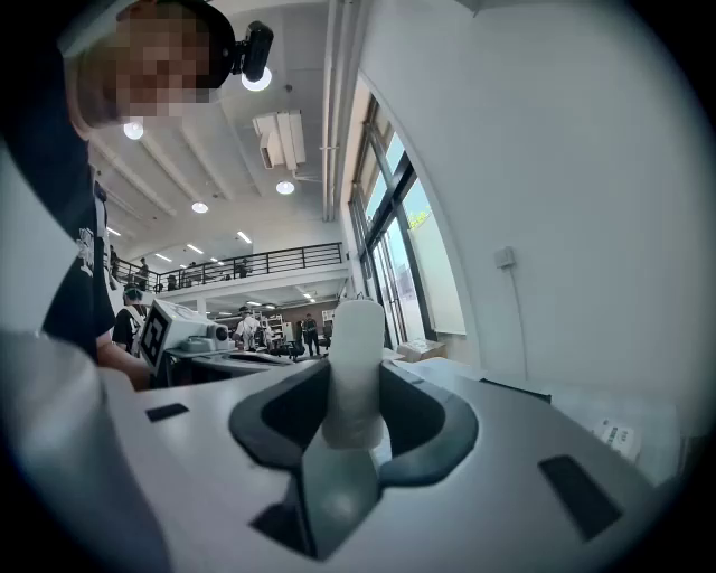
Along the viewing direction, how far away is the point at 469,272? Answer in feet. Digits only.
3.0
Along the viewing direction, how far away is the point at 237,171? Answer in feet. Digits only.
12.2
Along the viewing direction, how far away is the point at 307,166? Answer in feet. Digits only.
13.5
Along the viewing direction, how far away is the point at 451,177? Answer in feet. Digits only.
2.9
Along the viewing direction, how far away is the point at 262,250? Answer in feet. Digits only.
15.4
